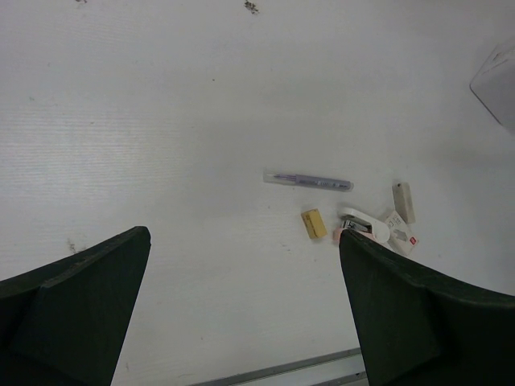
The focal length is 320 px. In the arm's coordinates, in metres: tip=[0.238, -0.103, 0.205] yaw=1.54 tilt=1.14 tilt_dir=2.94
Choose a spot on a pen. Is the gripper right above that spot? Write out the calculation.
Pen: pixel (308, 181)
Where the gripper would land: (187, 253)
Offset right in the image ≈ 0.138 m
Offset up in the image ≈ 0.087 m
Image right, in the arm's axes = (cos(yaw), sin(yaw)) = (cos(1.54), sin(1.54)) = (0.031, 1.000)
Image up, in the arm's axes = (-sin(yaw), cos(yaw)) = (-1.000, 0.031)
Move = offset right × image right + offset up × image up = 0.138 × (0.031, 1.000) + 0.087 × (-1.000, 0.031) = (-0.083, 0.141) m
Goal = tip + move = (0.238, -0.103) + (-0.083, 0.141) = (0.155, 0.038) m
Length of the move = √((-0.083)² + 0.141²) = 0.164 m
Lined up (within 0.02 m)? 0.164 ≥ 0.02, so no
